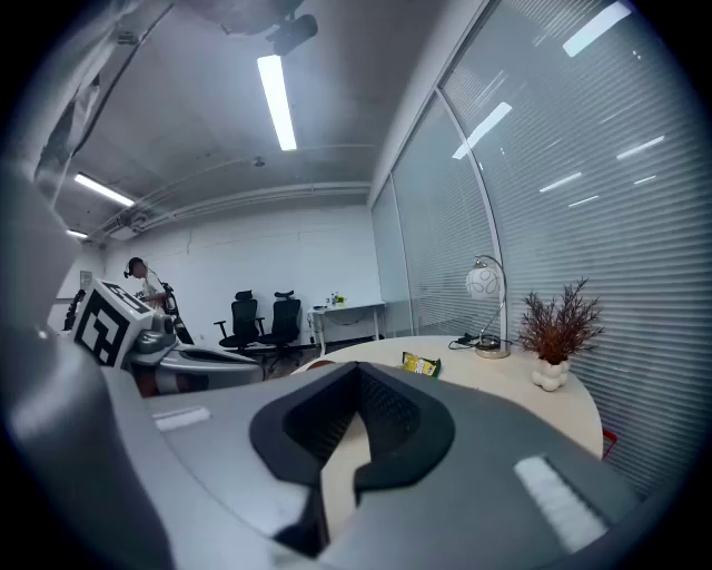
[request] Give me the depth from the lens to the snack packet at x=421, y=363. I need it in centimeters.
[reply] 57.0 centimeters.
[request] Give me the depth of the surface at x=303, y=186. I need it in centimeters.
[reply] 245.9 centimeters.
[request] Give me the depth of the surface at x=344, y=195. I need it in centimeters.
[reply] 297.3 centimeters.
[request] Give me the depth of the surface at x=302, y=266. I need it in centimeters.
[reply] 278.6 centimeters.
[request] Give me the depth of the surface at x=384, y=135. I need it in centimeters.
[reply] 176.8 centimeters.
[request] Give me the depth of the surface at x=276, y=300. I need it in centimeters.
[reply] 266.9 centimeters.
